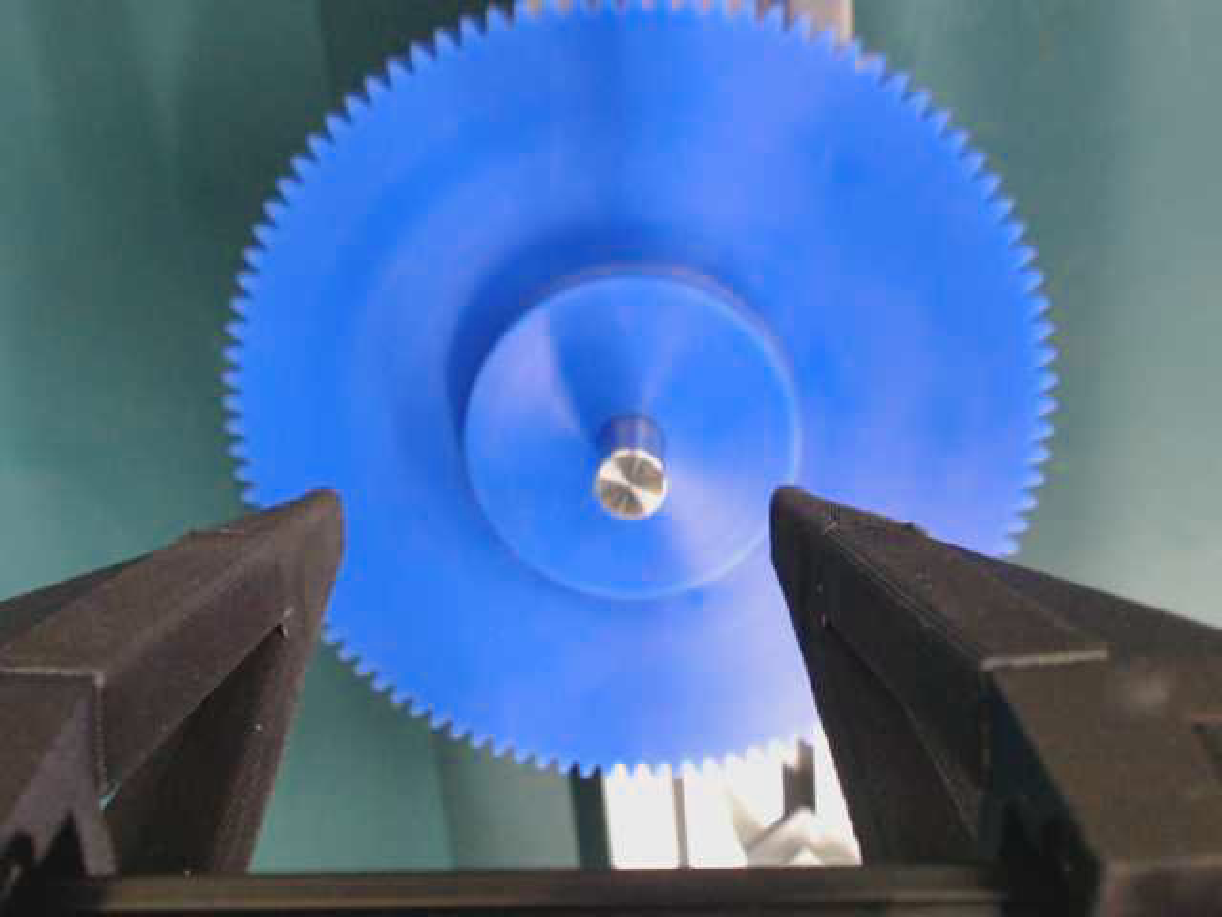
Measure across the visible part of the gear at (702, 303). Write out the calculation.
Real size ≈ 15.2 cm
Edge pixels: (331, 636), (927, 102)
Size in pixels = √((927 - 331)² + (636 - 102)²) = 800 px
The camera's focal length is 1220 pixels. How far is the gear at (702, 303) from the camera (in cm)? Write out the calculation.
Depth = focal length · real size / size in pixels = 1220 · 15.2 / 800 = 23.2 cm
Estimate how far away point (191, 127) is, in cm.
26.8
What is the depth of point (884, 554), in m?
0.126
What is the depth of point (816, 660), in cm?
14.4
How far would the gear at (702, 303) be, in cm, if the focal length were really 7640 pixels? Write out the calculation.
Depth = focal length · real size / size in pixels = 7640 · 15.2 / 800 = 145.2 cm
